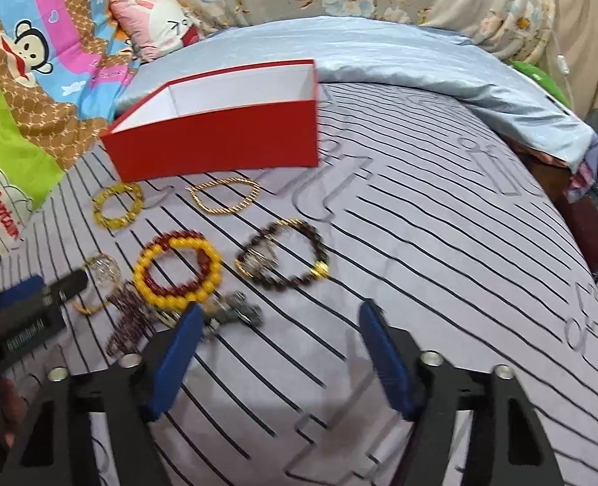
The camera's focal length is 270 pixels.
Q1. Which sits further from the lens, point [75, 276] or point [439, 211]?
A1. Point [439, 211] is farther.

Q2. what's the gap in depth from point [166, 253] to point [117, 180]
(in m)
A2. 0.079 meters farther.

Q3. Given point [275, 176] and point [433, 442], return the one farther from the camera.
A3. Point [275, 176] is more distant.

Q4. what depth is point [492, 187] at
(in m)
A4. Its depth is about 0.213 meters.

